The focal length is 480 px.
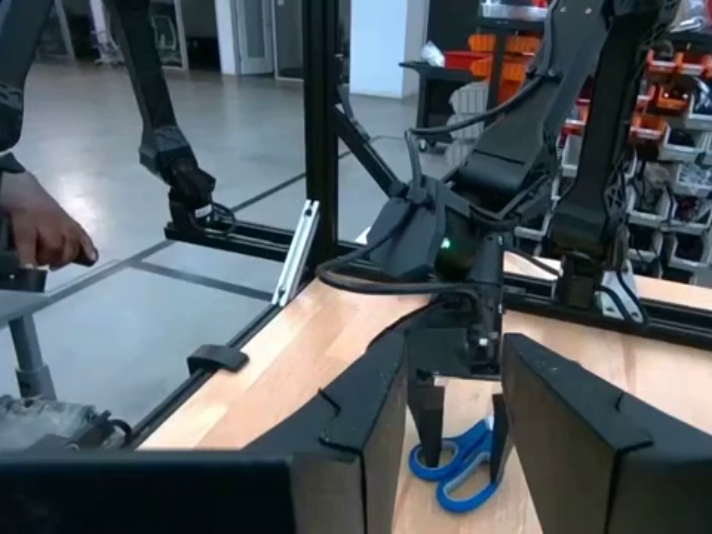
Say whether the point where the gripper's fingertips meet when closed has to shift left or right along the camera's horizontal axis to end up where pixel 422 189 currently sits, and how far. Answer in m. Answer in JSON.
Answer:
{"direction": "right", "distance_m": 0.026}

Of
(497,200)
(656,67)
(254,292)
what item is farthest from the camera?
(254,292)

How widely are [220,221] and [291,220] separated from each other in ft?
7.305

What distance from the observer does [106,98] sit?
5676 millimetres

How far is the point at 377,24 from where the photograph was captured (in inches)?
204.80

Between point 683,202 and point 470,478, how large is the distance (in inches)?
78.85

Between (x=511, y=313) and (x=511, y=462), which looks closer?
(x=511, y=462)

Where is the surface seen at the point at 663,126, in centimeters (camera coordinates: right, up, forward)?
(123.2, 56.3, 179.9)

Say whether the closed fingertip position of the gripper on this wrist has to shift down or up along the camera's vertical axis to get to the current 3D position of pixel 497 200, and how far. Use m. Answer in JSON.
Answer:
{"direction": "up", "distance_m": 0.071}

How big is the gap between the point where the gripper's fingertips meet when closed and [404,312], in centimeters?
52.2

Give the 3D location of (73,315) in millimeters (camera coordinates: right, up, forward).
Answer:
(-1175, -202, 2131)

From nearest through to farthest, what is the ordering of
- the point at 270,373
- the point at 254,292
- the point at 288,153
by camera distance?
the point at 270,373 → the point at 254,292 → the point at 288,153

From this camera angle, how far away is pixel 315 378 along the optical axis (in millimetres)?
510

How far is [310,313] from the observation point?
622mm

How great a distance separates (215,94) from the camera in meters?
5.758

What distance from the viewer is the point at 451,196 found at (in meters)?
0.347

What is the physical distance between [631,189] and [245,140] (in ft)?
11.277

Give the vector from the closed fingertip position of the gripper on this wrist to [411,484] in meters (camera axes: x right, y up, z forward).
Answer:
(0.024, -0.160, 0.283)

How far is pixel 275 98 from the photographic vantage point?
18.794 ft

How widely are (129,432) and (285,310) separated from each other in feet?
0.769

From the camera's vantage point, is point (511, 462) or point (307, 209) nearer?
point (511, 462)

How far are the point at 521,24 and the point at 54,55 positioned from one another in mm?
6815

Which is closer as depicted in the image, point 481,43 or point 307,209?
point 307,209

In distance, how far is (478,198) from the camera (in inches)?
14.79

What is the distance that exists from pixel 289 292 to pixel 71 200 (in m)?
3.205

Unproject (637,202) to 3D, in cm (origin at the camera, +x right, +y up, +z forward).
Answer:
(122.1, 28.1, 196.7)

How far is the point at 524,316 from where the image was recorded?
0.613 metres
